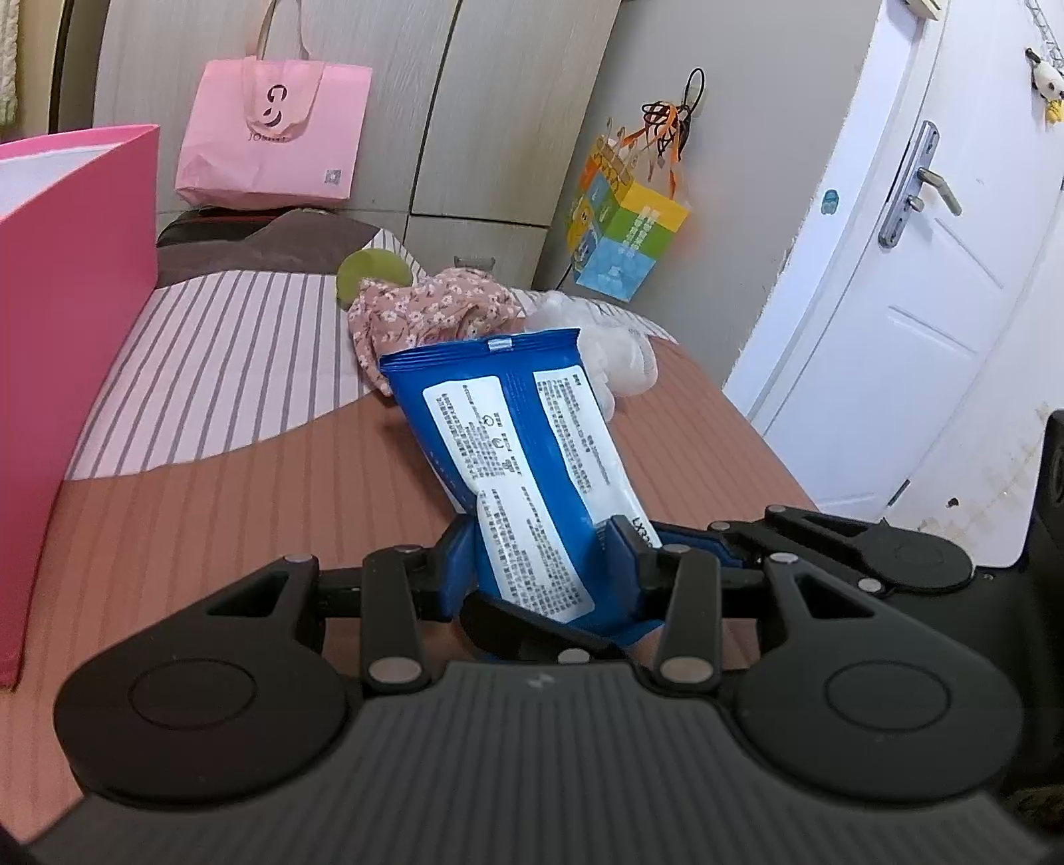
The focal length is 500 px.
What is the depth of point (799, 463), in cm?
84.8
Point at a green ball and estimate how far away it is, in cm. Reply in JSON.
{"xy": [382, 265], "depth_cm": 28.0}
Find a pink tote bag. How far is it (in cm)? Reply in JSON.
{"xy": [271, 136], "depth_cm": 62.1}
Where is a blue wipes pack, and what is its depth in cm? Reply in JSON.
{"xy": [504, 416], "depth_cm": 16.9}
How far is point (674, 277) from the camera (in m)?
0.740
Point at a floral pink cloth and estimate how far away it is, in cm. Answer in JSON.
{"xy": [452, 305], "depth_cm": 22.2}
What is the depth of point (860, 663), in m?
0.053
